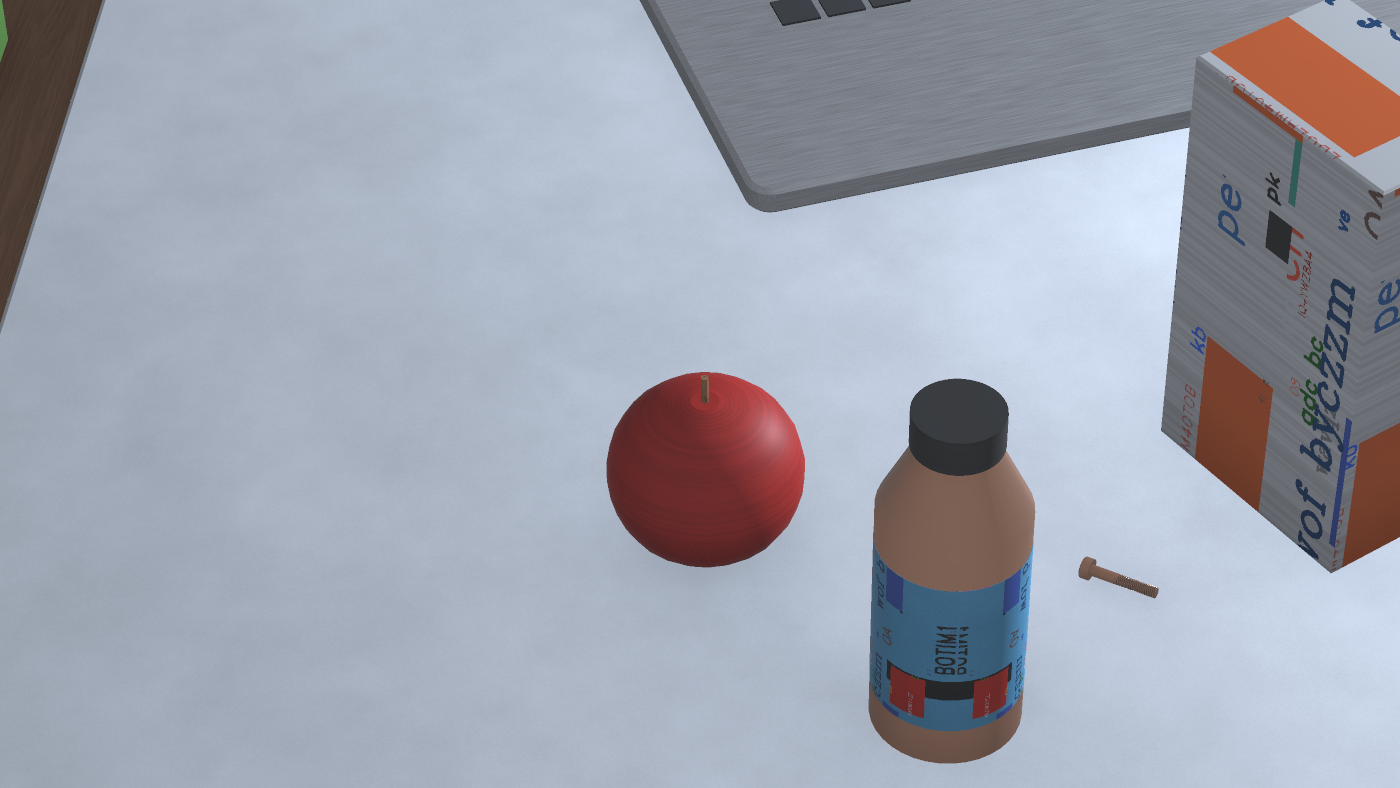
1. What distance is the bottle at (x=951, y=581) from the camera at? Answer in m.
around 1.16 m
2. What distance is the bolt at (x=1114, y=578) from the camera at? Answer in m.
around 1.27 m
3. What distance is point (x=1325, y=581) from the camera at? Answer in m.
around 1.27 m
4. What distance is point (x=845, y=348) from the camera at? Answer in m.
around 1.37 m
